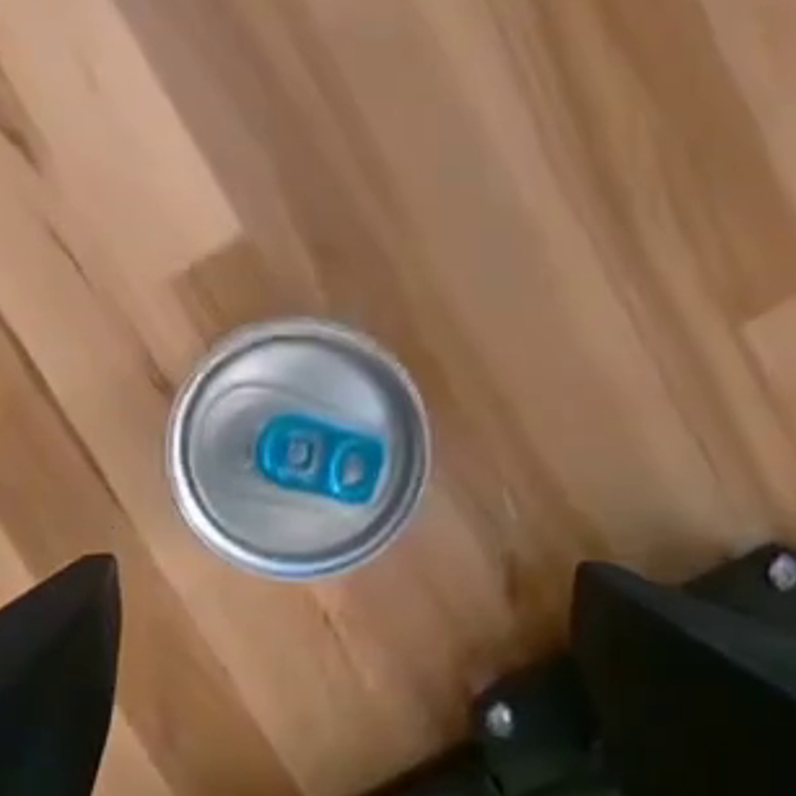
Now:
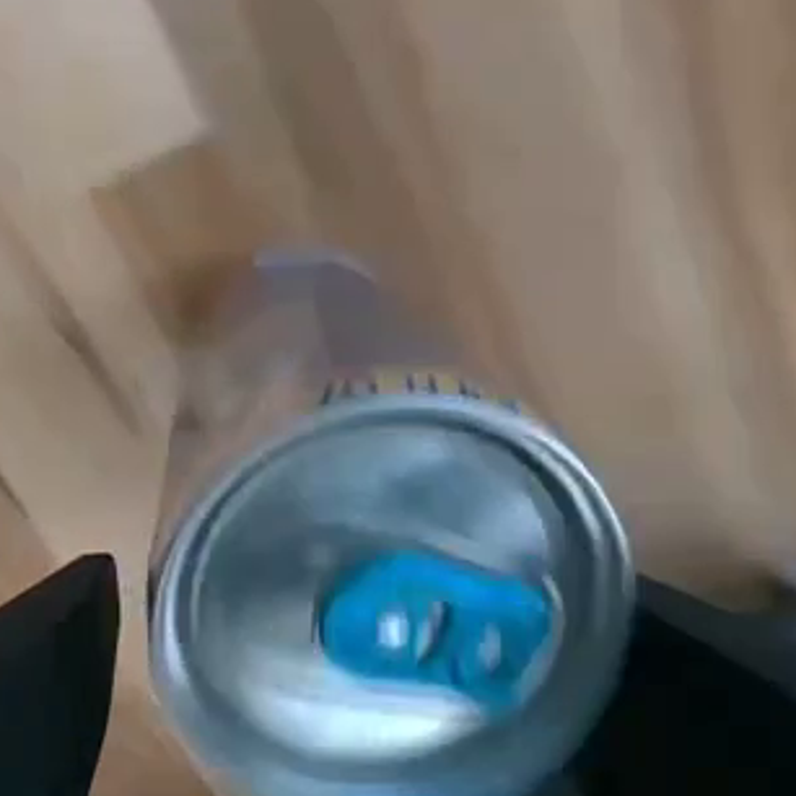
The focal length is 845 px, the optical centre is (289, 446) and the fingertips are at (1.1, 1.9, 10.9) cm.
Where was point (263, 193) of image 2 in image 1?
[286, 273]
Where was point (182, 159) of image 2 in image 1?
[229, 253]
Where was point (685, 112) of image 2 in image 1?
[592, 190]
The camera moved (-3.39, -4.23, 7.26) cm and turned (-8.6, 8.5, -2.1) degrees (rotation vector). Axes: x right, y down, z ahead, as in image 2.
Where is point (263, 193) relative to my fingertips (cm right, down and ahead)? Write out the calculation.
In image 1: (286, 273)
Lens distortion: small
With the camera's turn undone = (286, 273) rotated by (8.6, -8.5, 2.1) degrees = (166, 130)
Shift in x = 166 − 263 = -97 px
Pixels from centre = 166 − 289 = -123 px
Depth = (focal length × move right − pixels from centre × move ahead) ÷ shift = (845 × (-3.39) − (-123) × 7.26) ÷ (-97) = (-2864.55 − (-892.98)) ÷ (-97) = -1971.57 ÷ (-97) = 20.3 cm
Right of the camera = (x − centre x) × depth ÷ focal length = (263 − 289) × 20.3 ÷ 845 = -0.6 cm
Down from the camera = (y − centre y) × depth ÷ focal length = (193 − 446) × 20.3 ÷ 845 = -6.1 cm
Offset = (right, down, depth) − fingertips = (-0.6, -6.1, 20.3) − (1.1, 1.9, 10.9) = (-1.7, -8.0, 9.4) cm
Is that point where the fingertips would close? no
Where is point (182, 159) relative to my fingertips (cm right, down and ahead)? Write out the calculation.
In image 1: (229, 253)
Lens distortion: small
With the camera's turn undone = (229, 253) rotated by (8.6, -8.5, 2.1) degrees = (105, 103)
Shift in x = 105 − 182 = -77 px
Pixels from centre = 105 − 289 = -184 px
Depth = (focal length × move right − pixels from centre × move ahead) ÷ shift = (845 × (-3.39) − (-184) × 7.26) ÷ (-77) = (-2864.55 − (-1335.84)) ÷ (-77) = -1528.71 ÷ (-77) = 19.9 cm
Right of the camera = (x − centre x) × depth ÷ focal length = (182 − 289) × 19.9 ÷ 845 = -2.5 cm
Down from the camera = (y − centre y) × depth ÷ focal length = (159 − 446) × 19.9 ÷ 845 = -6.8 cm
Offset = (right, down, depth) − fingertips = (-2.5, -6.8, 19.9) − (1.1, 1.9, 10.9) = (-3.6, -8.7, 9.0) cm
Is that point where the fingertips would close? no
